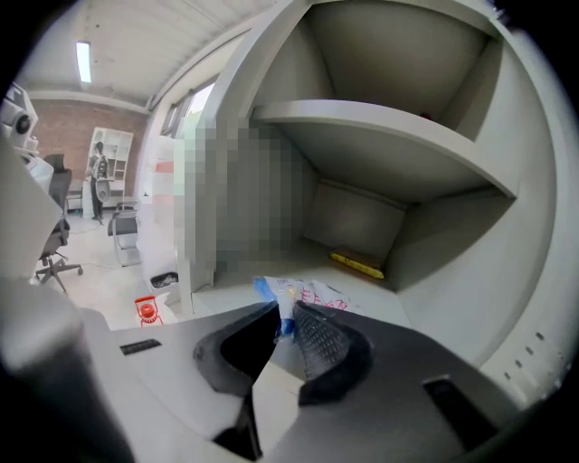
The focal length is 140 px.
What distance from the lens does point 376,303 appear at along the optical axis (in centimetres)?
18.7

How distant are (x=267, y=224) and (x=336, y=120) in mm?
193

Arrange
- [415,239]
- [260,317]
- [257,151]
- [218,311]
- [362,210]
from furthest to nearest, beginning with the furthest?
[362,210], [415,239], [257,151], [218,311], [260,317]

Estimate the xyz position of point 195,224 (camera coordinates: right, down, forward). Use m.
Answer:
(-0.077, -0.007, 0.100)

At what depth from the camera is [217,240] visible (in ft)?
0.522

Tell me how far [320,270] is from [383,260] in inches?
10.32

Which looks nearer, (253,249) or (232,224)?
(232,224)

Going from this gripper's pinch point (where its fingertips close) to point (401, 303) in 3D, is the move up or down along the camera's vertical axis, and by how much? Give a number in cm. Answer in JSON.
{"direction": "down", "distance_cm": 7.9}

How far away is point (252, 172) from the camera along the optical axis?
0.168 meters

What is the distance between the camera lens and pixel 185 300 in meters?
0.124

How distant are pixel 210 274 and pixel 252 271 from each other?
0.228 feet

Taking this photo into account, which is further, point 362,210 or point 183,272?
point 362,210

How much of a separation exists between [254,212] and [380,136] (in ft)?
0.608

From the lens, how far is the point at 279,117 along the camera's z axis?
0.374 feet

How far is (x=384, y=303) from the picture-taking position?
192mm

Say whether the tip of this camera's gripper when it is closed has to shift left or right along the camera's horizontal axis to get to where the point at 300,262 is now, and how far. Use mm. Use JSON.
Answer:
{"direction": "right", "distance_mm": 29}

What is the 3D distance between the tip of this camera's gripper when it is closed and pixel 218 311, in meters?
0.061

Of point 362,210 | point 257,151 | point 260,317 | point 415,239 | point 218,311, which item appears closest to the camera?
point 260,317

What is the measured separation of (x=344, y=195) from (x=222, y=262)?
39.3cm

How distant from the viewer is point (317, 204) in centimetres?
45.5

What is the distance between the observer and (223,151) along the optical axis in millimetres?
94

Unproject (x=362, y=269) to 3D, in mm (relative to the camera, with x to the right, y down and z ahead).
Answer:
(172, 88, 295)

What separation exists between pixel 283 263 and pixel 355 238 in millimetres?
281

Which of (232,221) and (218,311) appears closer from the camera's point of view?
(218,311)

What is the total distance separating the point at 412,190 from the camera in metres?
0.202

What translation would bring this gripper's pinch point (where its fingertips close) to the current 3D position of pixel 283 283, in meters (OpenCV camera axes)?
(0.001, -0.004, 0.020)

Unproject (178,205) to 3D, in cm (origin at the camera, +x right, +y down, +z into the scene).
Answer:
(-9.7, -2.4, 10.0)
